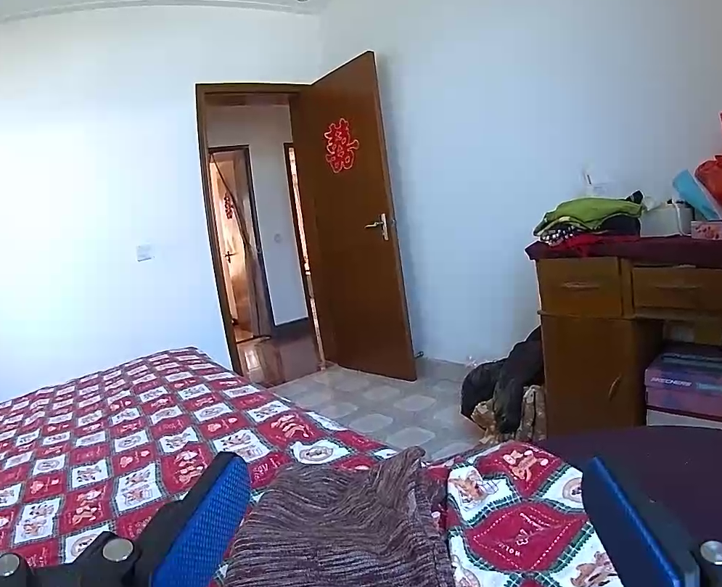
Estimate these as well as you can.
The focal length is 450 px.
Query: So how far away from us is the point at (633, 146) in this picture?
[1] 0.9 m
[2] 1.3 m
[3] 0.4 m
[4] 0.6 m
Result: 2
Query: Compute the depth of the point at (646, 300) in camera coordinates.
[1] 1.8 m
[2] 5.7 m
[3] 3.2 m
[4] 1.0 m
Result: 4
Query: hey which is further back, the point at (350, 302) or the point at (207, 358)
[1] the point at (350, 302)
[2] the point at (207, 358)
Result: 1
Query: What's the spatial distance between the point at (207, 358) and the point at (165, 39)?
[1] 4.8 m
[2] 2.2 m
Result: 2
